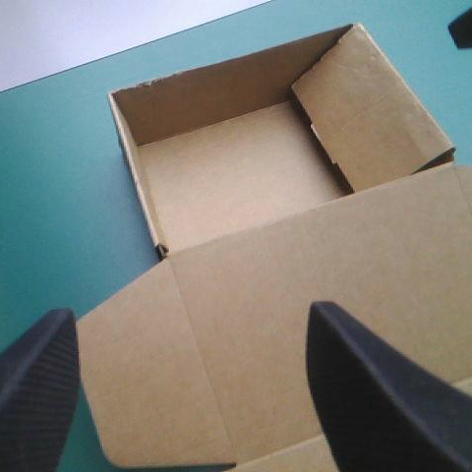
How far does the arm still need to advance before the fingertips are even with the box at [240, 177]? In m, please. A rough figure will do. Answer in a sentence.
The approach-axis offset between the TCP and the box at [240, 177] is 0.39 metres.
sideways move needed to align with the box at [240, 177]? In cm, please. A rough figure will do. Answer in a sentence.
The lateral move that lines the hand up with the box at [240, 177] is 6 centimetres to the right.
